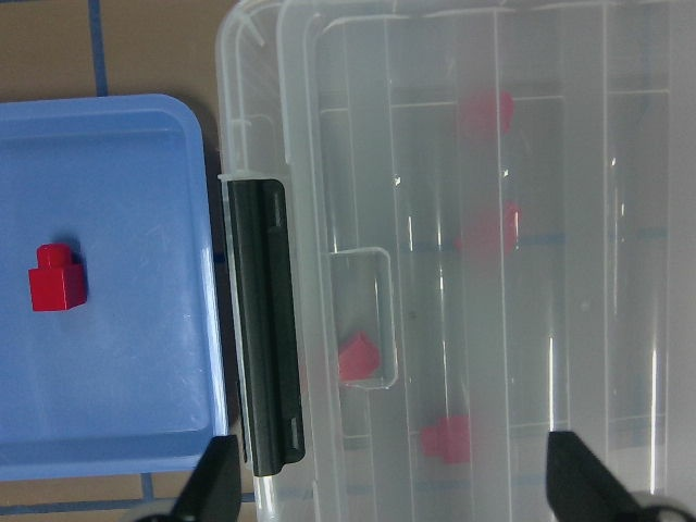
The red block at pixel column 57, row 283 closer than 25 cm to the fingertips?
no
